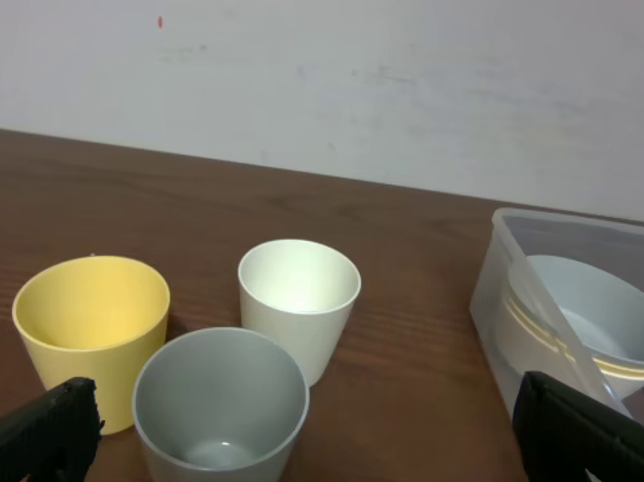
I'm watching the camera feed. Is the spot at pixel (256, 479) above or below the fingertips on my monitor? below
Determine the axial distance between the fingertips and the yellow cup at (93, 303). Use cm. 15.4 cm
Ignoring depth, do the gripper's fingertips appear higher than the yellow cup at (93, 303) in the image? nope
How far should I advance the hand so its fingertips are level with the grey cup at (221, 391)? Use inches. 4.3 in
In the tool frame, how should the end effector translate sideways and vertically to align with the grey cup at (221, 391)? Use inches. left 1.7 in; down 4.2 in
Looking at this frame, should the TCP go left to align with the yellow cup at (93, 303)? yep
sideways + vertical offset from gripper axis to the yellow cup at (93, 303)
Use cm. left 12.7 cm; down 8.0 cm
